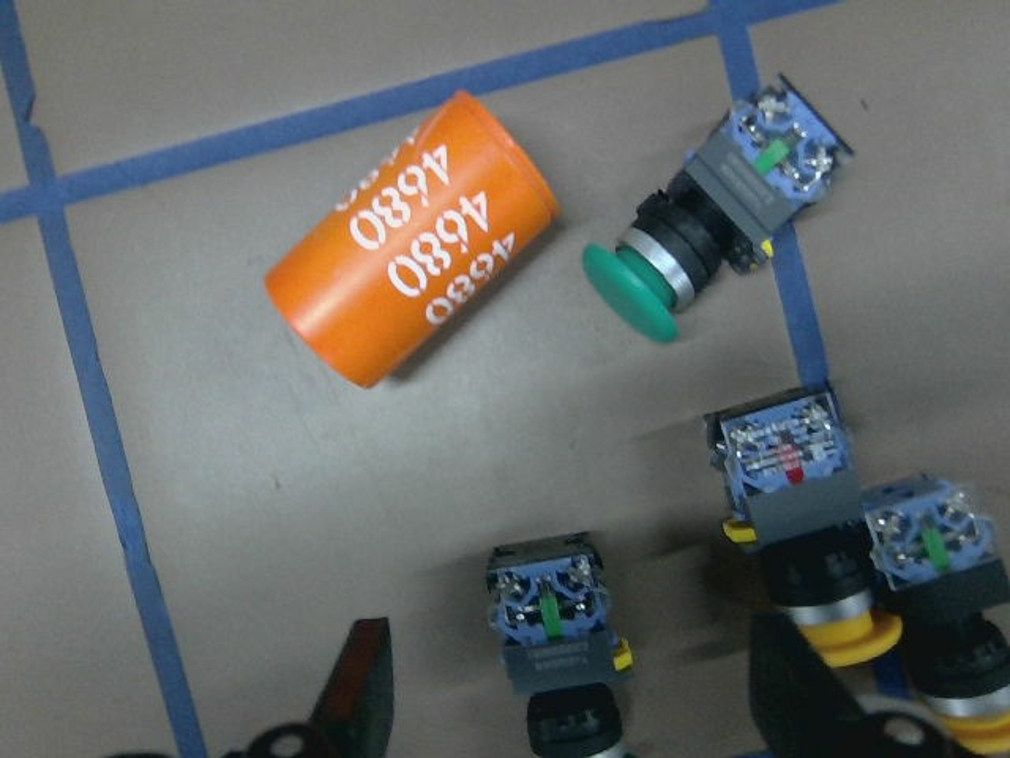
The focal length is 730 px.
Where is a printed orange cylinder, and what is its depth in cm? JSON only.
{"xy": [430, 228], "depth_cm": 20.1}
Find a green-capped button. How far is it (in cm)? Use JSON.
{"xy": [625, 280], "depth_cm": 20.8}
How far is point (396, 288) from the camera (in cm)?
20.4
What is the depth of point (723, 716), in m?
0.25
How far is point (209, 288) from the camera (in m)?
0.25
